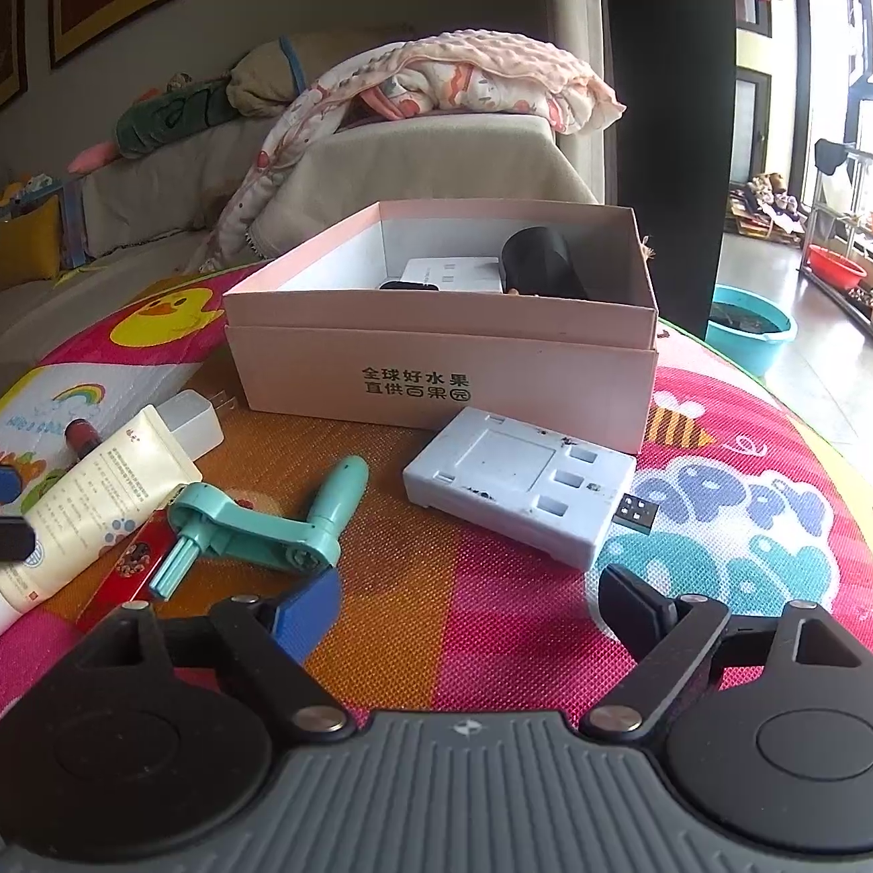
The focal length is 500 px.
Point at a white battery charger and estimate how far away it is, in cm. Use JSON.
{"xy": [544, 489], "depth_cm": 17.6}
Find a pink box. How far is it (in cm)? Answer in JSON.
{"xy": [320, 344], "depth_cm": 21.4}
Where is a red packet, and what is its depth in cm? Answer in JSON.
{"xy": [126, 583], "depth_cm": 15.3}
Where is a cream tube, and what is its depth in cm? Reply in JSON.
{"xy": [108, 495], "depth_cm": 16.5}
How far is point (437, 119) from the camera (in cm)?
42.2
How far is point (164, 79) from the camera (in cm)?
95.6
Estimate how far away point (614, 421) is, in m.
0.204
